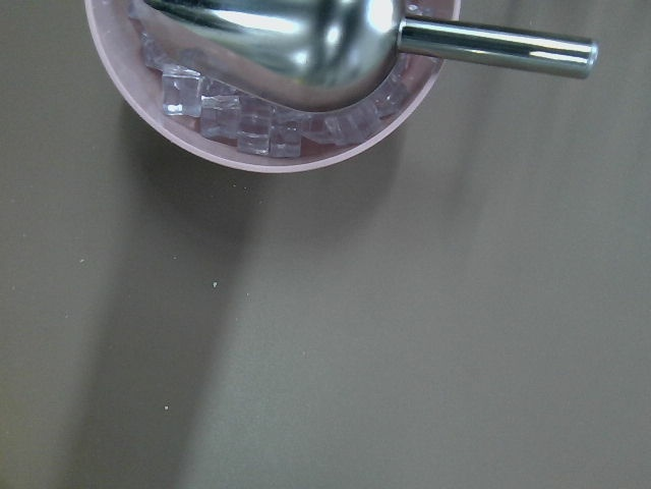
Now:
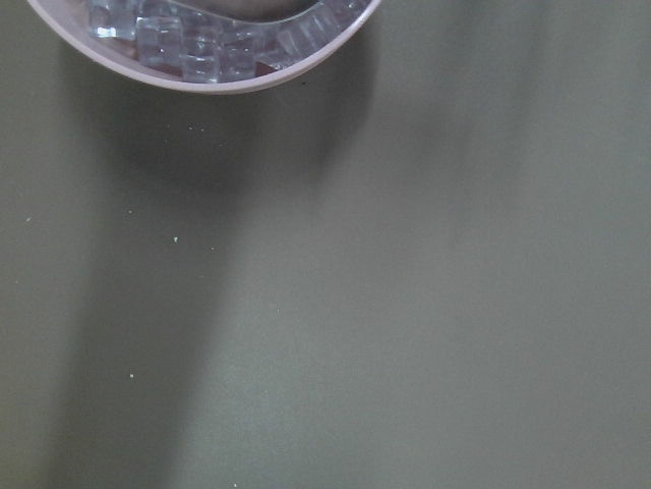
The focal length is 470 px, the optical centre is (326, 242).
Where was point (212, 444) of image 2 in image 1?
[236, 474]
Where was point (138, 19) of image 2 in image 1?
[202, 98]
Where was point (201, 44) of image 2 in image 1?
[256, 120]
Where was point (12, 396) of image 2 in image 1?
[55, 421]
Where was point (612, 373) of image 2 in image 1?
[605, 423]
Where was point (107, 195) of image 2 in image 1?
[155, 241]
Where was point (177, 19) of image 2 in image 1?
[236, 99]
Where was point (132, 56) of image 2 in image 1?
[193, 128]
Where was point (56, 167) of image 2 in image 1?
[111, 214]
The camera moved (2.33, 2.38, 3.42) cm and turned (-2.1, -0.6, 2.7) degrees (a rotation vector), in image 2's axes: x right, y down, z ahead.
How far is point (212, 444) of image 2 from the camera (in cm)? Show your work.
Same point in image 1: (236, 474)
Lens distortion: small
Without the rotation = (236, 474) rotated by (2.1, 0.6, -2.7) degrees = (253, 456)
Parallax in x = 253 - 212 = 41 px
Pixels from centre = 253 - 326 = -73 px
Depth = (focal length * move right - pixels from centre * move ahead) / parallax = (470 * 2.33 - (-73) * 3.42) / 41 = (1095.1 - (-249.66)) / 41 = 1344.76 / 41 = 32.8 cm
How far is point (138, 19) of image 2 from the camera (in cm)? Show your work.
Same point in image 1: (202, 98)
Lens distortion: small
Without the rotation = (202, 98) rotated by (2.1, 0.6, -2.7) degrees = (199, 85)
Parallax in y = 85 - 19 = 66 px
Pixels from centre = 85 - 242 = -157 px
Depth = (focal length * move down - pixels from centre * move ahead) / parallax = (470 * 2.38 - (-157) * 3.42) / 66 = (1118.6 - (-536.94)) / 66 = 1655.54 / 66 = 25.1 cm
